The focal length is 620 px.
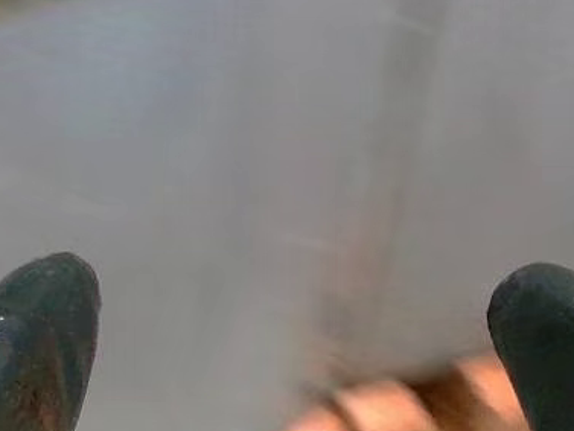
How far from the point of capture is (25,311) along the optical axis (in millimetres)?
71

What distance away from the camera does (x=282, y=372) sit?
2.615 ft

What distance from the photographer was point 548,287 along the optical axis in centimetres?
9.0

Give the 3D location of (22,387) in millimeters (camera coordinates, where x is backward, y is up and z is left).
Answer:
(-65, -19, 29)

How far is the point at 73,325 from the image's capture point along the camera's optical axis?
8.3cm

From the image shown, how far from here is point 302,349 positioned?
787 mm

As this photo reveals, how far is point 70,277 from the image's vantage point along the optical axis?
0.294 feet

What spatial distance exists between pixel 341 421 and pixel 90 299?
76.4cm

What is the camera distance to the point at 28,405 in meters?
0.067

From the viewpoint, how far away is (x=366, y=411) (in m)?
0.809

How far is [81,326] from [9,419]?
0.084 ft

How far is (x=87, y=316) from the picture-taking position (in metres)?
0.092

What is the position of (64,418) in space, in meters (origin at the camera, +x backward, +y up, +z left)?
(-0.081, -0.028, 0.030)

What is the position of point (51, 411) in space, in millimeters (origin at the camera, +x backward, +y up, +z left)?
(-74, -25, 30)
